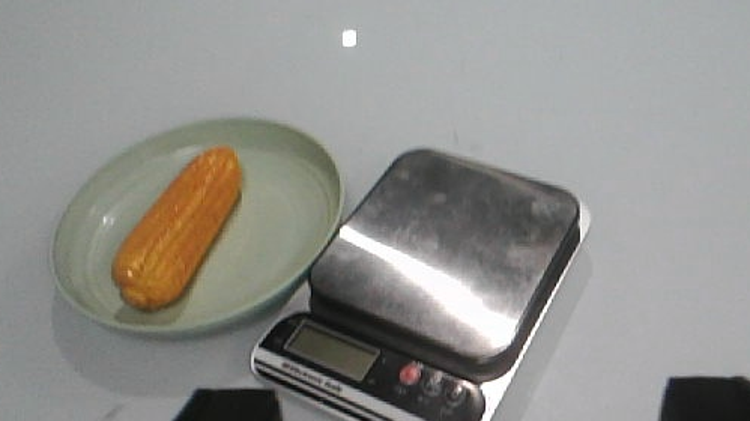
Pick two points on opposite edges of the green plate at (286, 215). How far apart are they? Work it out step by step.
Actual span ≈ 19.6 cm
Edges: (57, 283), (336, 172)
Span in the image = √((336 − 57)² + (283 − 172)²) = 300 px
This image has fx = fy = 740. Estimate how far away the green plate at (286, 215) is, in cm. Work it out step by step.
Distance = focal length × actual span ÷ span in the image = 740 × 19.6 ÷ 300 = 48.3 cm
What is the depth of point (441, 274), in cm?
45.0
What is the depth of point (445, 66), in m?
0.667
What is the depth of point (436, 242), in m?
0.467
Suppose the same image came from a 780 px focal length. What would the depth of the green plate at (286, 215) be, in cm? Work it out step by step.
Distance = focal length × actual span ÷ span in the image = 780 × 19.6 ÷ 300 = 51.0 cm
